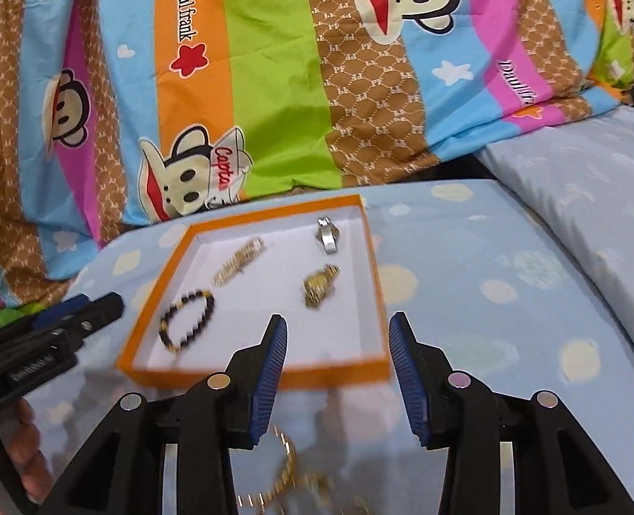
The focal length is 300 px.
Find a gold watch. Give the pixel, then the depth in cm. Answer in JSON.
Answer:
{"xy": [318, 286], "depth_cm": 24.8}

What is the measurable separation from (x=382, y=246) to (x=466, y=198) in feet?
0.428

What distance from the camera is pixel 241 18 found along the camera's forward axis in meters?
0.385

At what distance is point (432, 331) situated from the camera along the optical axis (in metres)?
0.201

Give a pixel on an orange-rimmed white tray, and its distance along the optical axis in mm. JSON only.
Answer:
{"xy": [149, 301], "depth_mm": 252}

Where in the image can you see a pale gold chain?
(239, 260)

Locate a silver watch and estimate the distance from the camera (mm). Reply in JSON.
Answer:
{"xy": [328, 237], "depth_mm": 298}

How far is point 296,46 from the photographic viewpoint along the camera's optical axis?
1.280ft

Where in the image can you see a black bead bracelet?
[187, 320]

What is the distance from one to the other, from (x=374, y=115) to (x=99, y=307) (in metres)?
0.412

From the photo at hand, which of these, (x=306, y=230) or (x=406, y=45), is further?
(x=406, y=45)

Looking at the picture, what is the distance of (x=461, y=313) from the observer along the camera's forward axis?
0.206 metres

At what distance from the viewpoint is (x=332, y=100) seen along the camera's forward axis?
0.410 meters

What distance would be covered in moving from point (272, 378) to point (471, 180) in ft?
1.207

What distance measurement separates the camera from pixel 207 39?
394 mm

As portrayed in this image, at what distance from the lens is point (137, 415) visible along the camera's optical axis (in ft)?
0.199

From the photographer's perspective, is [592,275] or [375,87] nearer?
[592,275]

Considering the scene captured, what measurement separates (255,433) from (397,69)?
47.8cm

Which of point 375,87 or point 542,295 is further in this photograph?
point 375,87

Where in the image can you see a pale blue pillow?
(630, 222)

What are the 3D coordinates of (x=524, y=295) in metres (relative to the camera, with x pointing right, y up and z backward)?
(0.163, -0.032, -0.199)

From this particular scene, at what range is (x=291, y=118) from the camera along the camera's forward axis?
41.5 cm

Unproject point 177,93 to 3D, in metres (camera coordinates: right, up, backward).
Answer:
(-0.233, 0.265, -0.408)
